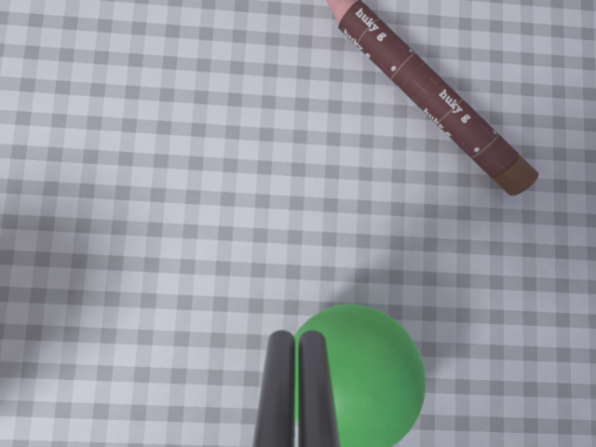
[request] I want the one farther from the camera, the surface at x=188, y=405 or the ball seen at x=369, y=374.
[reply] surface at x=188, y=405
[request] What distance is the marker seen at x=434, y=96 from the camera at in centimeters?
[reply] 18.7
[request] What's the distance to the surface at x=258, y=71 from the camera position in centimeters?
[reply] 20.0
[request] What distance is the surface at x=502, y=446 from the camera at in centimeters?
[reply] 18.7
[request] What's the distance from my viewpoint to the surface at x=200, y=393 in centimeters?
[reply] 18.2
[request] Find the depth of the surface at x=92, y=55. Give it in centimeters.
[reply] 19.6
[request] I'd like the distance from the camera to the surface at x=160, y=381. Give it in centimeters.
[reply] 18.2
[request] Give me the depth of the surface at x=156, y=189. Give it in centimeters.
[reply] 19.1
